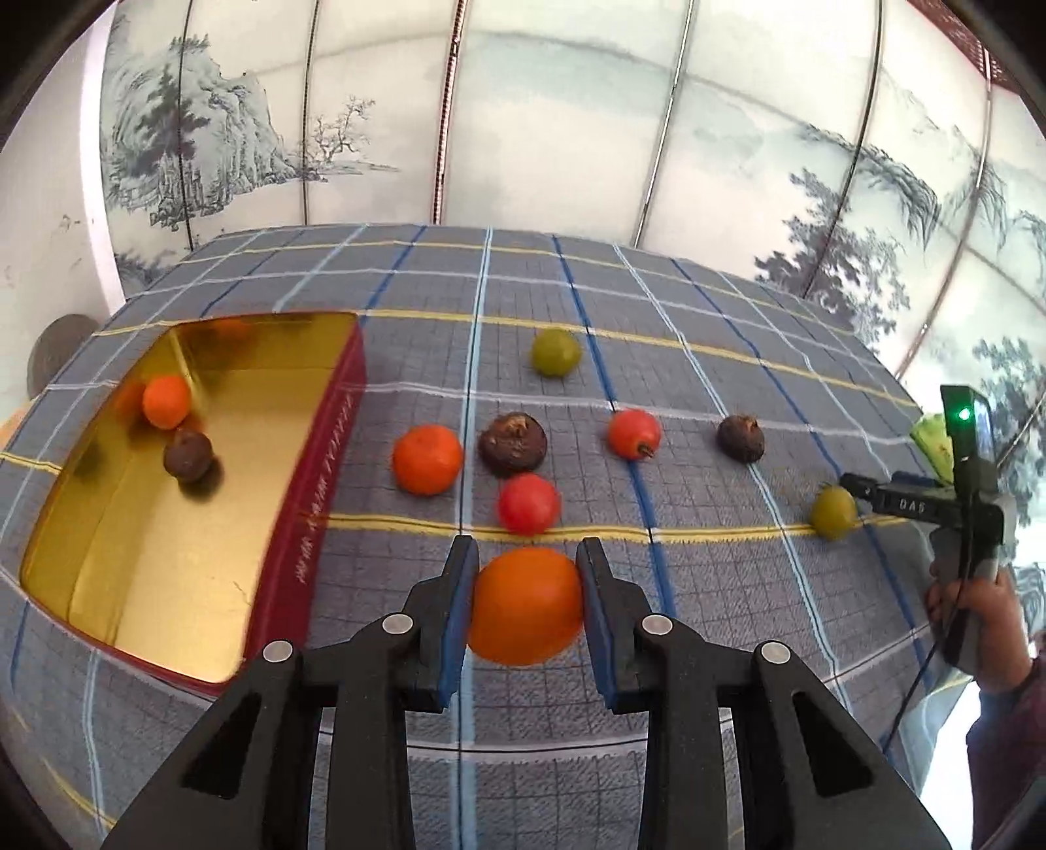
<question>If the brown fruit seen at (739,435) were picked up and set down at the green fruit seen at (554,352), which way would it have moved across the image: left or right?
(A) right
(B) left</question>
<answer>(B)</answer>
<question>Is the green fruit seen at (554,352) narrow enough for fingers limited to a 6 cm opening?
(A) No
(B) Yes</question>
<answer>(B)</answer>
